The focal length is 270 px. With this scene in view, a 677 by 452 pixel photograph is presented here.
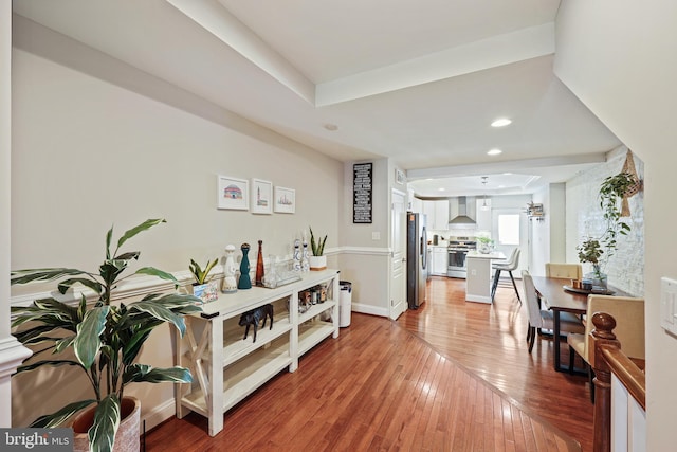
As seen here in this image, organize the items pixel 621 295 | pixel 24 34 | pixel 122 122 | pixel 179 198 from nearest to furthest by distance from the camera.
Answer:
pixel 24 34 → pixel 122 122 → pixel 179 198 → pixel 621 295

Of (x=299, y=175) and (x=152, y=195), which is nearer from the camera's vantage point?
(x=152, y=195)

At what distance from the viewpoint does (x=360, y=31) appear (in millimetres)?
1598

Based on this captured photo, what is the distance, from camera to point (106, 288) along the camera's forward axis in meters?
1.24

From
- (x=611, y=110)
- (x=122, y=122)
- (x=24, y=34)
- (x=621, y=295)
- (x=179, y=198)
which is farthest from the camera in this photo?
(x=621, y=295)

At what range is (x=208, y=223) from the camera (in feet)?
7.16

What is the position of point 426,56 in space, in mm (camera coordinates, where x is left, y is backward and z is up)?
(-585, -1811, 1122)

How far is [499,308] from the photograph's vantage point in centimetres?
463

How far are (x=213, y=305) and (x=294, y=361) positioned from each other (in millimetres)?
1057

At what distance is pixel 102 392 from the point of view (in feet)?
5.26

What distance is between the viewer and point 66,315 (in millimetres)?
1124

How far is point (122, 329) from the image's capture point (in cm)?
121

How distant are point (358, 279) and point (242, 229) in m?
2.12

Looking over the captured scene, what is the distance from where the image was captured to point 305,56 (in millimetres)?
1851

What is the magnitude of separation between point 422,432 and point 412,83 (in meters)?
2.33

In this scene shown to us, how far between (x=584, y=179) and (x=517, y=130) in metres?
2.45

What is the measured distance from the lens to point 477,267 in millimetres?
5090

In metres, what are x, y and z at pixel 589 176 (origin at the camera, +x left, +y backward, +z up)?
(-3.69, -4.01, 0.73)

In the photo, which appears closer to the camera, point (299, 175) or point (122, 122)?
point (122, 122)

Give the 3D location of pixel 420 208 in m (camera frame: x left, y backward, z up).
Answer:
(-2.29, -7.64, 0.50)

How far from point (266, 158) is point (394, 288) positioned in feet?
8.44

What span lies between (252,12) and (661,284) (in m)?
1.99
